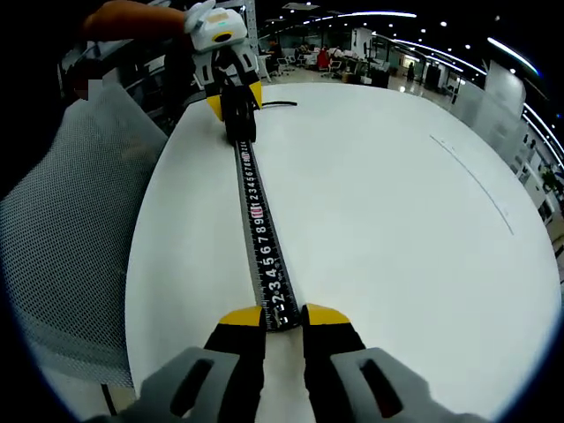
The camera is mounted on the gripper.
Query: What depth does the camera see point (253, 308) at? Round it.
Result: 10cm.
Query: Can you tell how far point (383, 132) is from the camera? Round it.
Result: 31cm.
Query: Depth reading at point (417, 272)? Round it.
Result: 13cm.
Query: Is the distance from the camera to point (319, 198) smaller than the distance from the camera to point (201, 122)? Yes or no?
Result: Yes.
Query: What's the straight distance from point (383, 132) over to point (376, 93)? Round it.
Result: 40cm.
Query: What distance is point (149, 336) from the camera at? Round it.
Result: 11cm.
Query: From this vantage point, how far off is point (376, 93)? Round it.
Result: 53cm.
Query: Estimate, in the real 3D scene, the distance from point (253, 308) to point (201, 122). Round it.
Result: 41cm.
